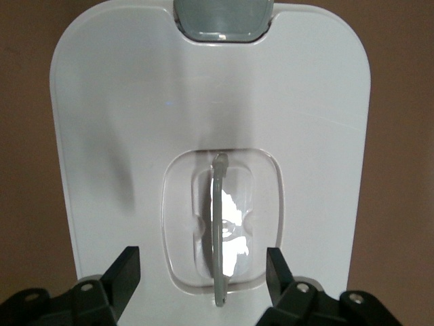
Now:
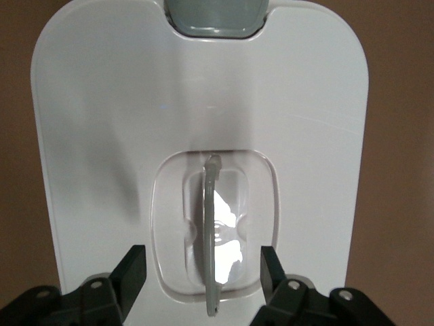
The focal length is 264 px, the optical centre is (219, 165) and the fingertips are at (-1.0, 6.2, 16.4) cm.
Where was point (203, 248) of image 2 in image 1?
[212, 243]
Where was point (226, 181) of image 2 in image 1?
[233, 178]
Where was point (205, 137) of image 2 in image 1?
[212, 136]
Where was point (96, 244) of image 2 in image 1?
[109, 239]
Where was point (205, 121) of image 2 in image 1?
[212, 122]
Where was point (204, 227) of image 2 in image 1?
[212, 223]
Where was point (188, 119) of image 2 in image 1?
[196, 120]
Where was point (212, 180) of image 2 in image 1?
[220, 177]
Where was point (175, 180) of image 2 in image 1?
[184, 177]
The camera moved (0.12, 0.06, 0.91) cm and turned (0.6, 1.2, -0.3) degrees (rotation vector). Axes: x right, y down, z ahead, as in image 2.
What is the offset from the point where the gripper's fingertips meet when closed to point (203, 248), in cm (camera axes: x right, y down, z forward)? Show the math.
Match in image 1: (212, 243)
Lens distortion: small
Corrected for the turn = (212, 243) rotated by (-0.6, -1.2, 0.3) degrees = (206, 246)
Parallax in x = 206 - 203 = 3 px, too small to triangulate
Estimated depth ≈ 19.4 cm
Right of the camera = (x - centre x) · depth / focal length = (203 - 219) · 19.4 / 264 = -1.2 cm
Down from the camera = (y - centre y) · depth / focal length = (248 - 165) · 19.4 / 264 = 6.1 cm
Offset = (right, down, depth) - fingertips = (-1.2, 6.1, 19.4) - (-1.0, 6.2, 16.4) = (-0.2, -0.1, 3.0) cm
Between the fingers? no
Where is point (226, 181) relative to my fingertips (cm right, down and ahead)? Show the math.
Match in image 1: (233, 178)
Lens distortion: small
Corrected for the turn = (233, 178) rotated by (-0.6, -1.2, 0.3) degrees = (227, 181)
Parallax in x = 227 - 226 = 1 px, too small to triangulate
Estimated depth ≈ 19.4 cm
Right of the camera = (x - centre x) · depth / focal length = (226 - 219) · 19.4 / 264 = 0.5 cm
Down from the camera = (y - centre y) · depth / focal length = (181 - 165) · 19.4 / 264 = 1.2 cm
Offset = (right, down, depth) - fingertips = (0.5, 1.2, 19.4) - (-1.0, 6.2, 16.4) = (1.5, -5.0, 3.0) cm
Between the fingers? no
